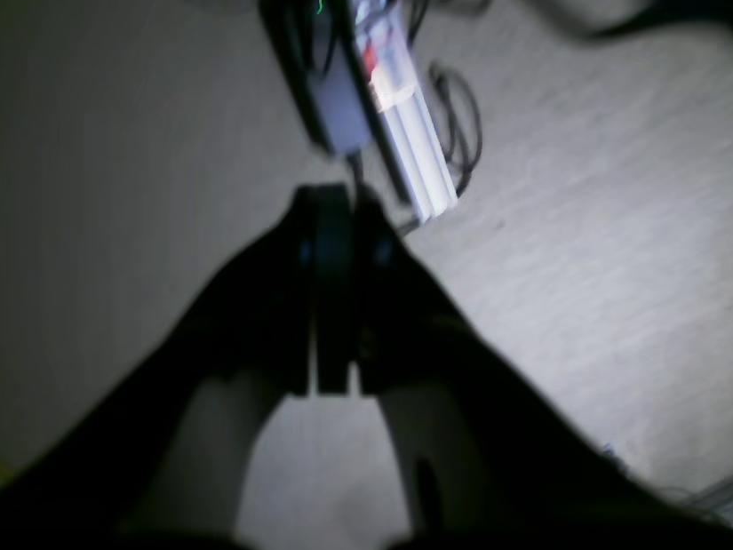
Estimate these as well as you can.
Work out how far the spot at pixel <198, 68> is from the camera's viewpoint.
It's roughly 25.4 cm from the lens.

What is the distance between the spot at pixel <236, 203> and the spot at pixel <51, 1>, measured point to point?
Straight line: 13.6 cm.

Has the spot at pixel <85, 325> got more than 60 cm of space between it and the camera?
no

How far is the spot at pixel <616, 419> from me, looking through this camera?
It's 40.5 cm away.

